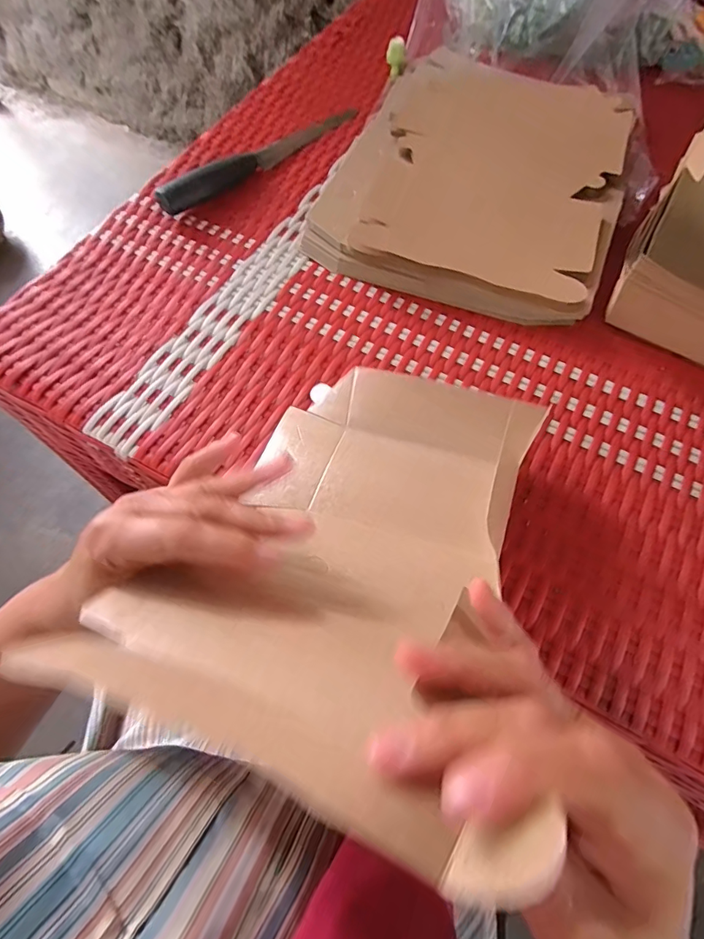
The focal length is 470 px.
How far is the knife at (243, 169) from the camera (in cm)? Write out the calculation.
Opposite edges: (158, 205), (358, 112)
Real size across the view ≈ 22.0 cm
Size in the image = sqrt((358 - 158)^2 + (205 - 112)^2) = 221 px
Distance = focal length * real size / size in the image = 470 * 22.0 / 221 = 46.8 cm
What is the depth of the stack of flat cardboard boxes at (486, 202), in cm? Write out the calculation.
Opposite edges: (346, 153), (616, 225)
Real size across the view ≈ 27.0 cm
Size in the image = sqrt((616 - 346)^2 + (225 - 153)^2) = 279 px
Distance = focal length * real size / size in the image = 470 * 27.0 / 279 = 45.5 cm
